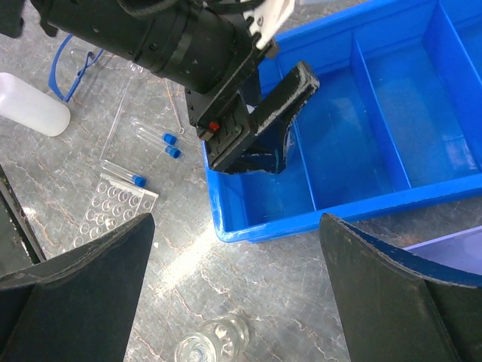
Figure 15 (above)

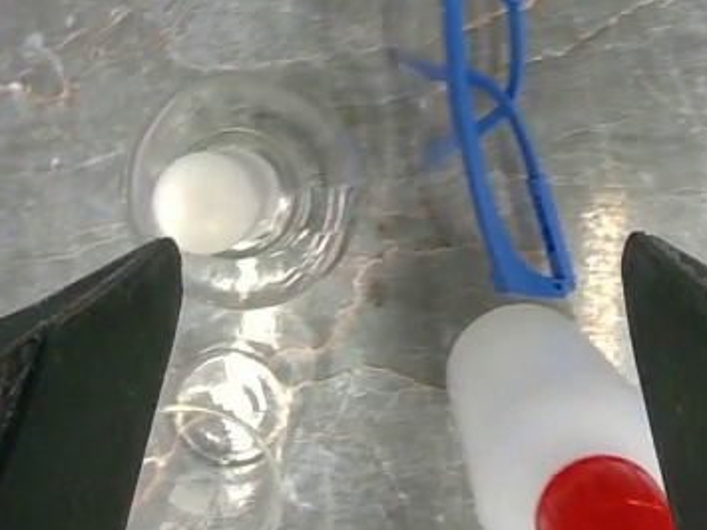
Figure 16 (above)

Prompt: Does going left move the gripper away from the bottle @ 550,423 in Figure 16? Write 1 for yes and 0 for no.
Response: 1

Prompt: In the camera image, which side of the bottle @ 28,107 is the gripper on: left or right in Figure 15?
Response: right

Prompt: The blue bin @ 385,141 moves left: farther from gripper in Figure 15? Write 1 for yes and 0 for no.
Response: 0

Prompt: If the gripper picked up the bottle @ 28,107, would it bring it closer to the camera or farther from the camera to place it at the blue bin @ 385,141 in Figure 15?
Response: closer

